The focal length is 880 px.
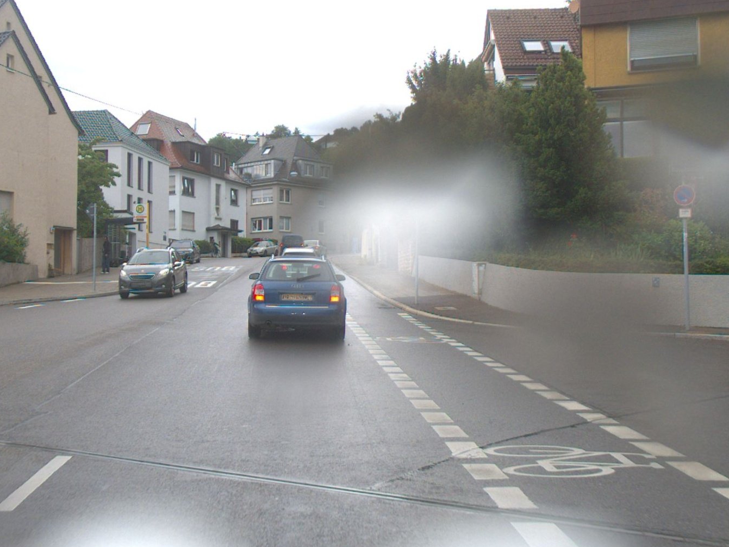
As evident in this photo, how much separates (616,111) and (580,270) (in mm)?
7152

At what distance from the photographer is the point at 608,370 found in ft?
40.5

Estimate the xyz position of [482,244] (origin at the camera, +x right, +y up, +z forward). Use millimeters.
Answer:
(3763, 897, 28388)

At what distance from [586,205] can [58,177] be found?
28346mm

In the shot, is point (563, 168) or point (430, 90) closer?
point (563, 168)

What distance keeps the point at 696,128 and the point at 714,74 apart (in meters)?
3.89

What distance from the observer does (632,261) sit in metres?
21.2

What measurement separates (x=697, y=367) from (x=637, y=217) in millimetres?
10065

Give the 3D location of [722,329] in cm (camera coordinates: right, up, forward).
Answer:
(764, -113, 1929)

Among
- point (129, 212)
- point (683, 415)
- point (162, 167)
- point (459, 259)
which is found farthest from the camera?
point (162, 167)

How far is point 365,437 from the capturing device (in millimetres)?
7470

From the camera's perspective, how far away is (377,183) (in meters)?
47.3

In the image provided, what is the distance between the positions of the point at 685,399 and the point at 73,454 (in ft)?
21.4

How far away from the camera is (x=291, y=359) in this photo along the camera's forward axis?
42.4 ft

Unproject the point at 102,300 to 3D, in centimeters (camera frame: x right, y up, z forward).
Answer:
(-822, -83, 2715)

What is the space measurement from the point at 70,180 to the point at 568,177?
2834cm

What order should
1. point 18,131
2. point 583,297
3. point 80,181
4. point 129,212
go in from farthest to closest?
point 129,212
point 80,181
point 18,131
point 583,297

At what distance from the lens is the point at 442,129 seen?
102 feet

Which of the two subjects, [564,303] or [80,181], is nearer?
[564,303]

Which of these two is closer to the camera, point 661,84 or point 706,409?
point 706,409

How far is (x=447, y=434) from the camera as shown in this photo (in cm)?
758

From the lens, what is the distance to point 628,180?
23653 mm

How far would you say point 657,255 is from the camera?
21.5m
